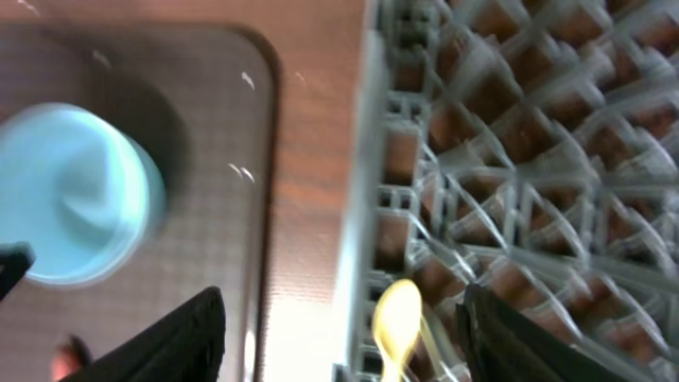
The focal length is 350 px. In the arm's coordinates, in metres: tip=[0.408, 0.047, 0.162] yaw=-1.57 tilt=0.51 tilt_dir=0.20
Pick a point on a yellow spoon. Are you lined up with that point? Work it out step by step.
Yellow spoon: pixel (397, 316)
Going straight down, the gripper lands at: (352, 274)
Error right in the image ~ 0.025 m
Error up in the image ~ -0.039 m
Image right, in the arm's axes = (cos(yaw), sin(yaw)) = (cos(-1.57), sin(-1.57)) = (0.001, -1.000)
Image up, in the arm's axes = (-sin(yaw), cos(yaw)) = (1.000, 0.001)
Move = error right * image right + error up * image up = 0.025 * (0.001, -1.000) + (-0.039) * (1.000, 0.001) = (-0.039, -0.025) m
Goal = tip + move = (0.408, 0.047) + (-0.039, -0.025) = (0.369, 0.022) m
Length of the move = sqrt((-0.039)**2 + (-0.025)**2) = 0.046 m
Lined up (within 0.02 m)? 0.046 >= 0.02, so no
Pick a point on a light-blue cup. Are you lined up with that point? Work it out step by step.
Light-blue cup: pixel (83, 191)
Going straight down, the gripper lands at: (352, 274)
Error right in the image ~ -0.230 m
Error up in the image ~ 0.045 m
Image right, in the arm's axes = (cos(yaw), sin(yaw)) = (cos(-1.57), sin(-1.57)) = (0.001, -1.000)
Image up, in the arm's axes = (-sin(yaw), cos(yaw)) = (1.000, 0.001)
Move = error right * image right + error up * image up = -0.230 * (0.001, -1.000) + 0.045 * (1.000, 0.001) = (0.045, 0.230) m
Goal = tip + move = (0.408, 0.047) + (0.045, 0.230) = (0.453, 0.277) m
Length of the move = sqrt(0.045**2 + 0.230**2) = 0.234 m
Lined up (within 0.02 m)? 0.234 >= 0.02, so no
